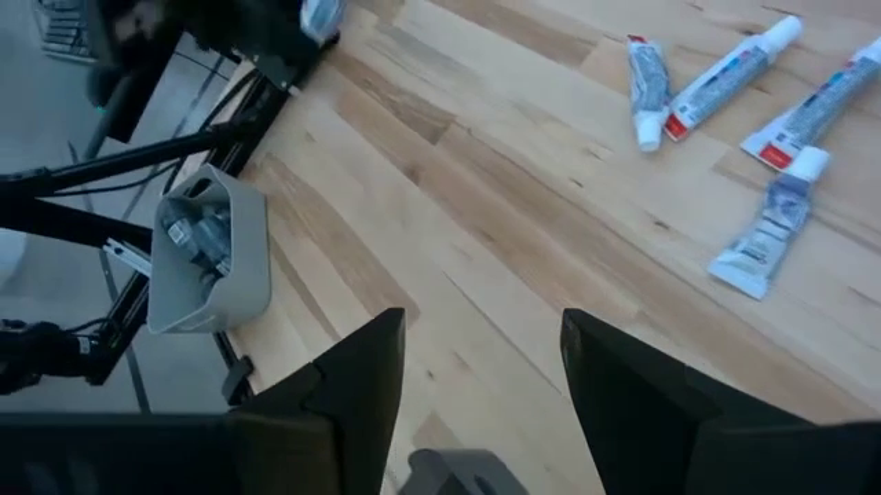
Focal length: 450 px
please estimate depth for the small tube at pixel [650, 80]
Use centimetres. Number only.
34.7
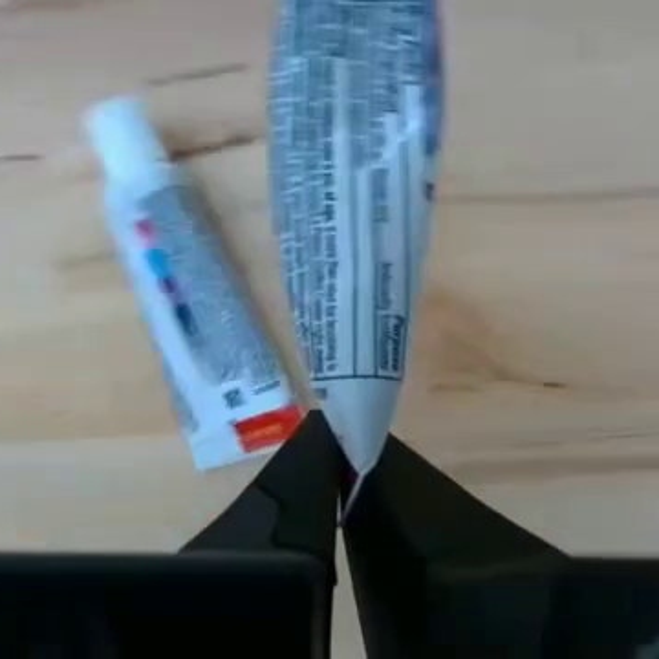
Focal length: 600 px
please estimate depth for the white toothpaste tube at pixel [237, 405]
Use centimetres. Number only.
15.7
